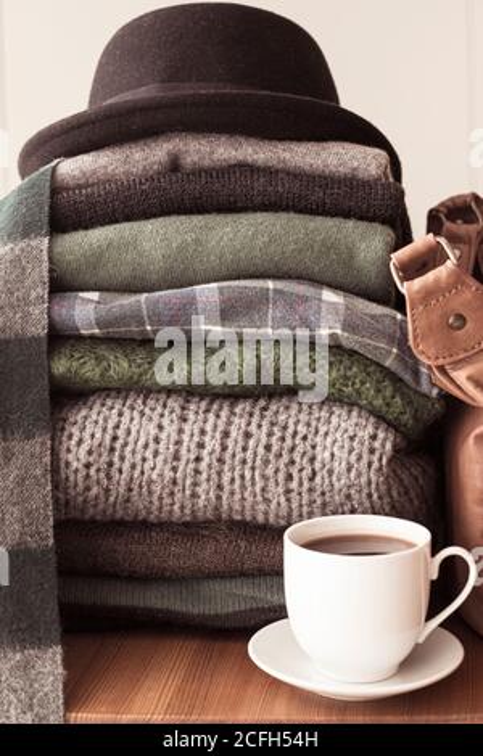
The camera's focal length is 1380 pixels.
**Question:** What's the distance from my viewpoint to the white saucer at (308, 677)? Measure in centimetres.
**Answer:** 91.6

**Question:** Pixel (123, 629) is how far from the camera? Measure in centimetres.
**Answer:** 104.2

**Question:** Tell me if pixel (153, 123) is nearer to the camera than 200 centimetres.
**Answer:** yep

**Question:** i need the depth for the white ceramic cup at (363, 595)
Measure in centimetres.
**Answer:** 89.6

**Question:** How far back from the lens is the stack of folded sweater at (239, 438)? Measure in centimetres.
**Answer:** 97.4

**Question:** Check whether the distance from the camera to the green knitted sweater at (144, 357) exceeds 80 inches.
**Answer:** nope

